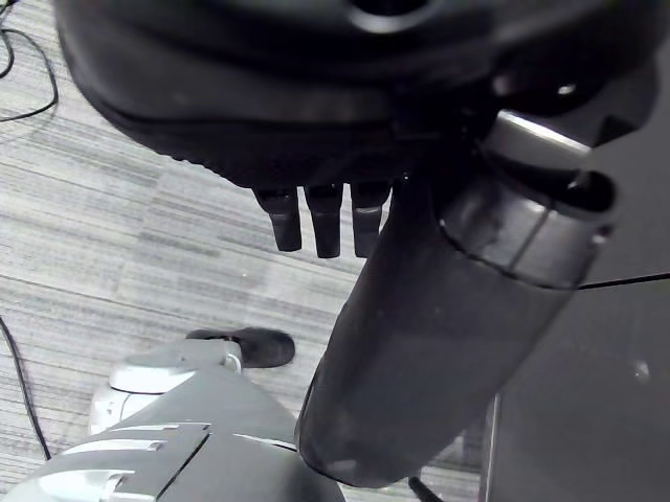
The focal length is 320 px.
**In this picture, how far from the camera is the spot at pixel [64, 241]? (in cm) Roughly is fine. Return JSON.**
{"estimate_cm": 52}

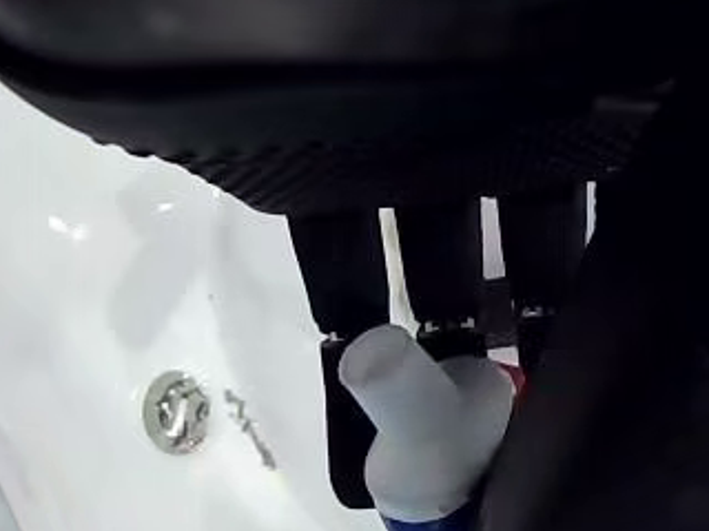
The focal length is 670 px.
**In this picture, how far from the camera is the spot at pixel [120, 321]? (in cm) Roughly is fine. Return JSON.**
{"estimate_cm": 43}

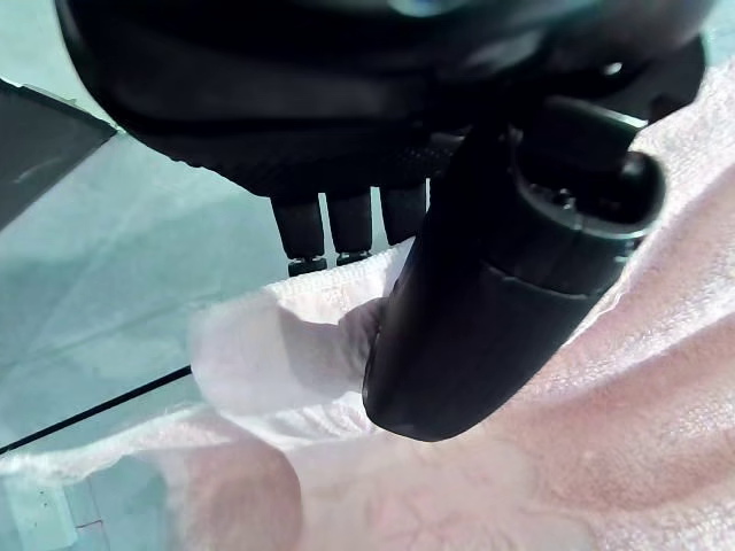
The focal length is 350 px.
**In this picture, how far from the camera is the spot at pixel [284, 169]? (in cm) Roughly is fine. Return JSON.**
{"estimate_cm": 7}

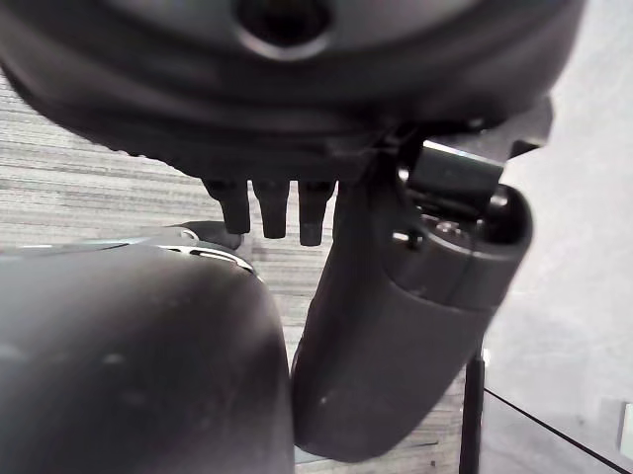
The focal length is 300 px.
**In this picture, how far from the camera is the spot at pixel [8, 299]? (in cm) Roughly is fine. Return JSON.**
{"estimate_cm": 7}

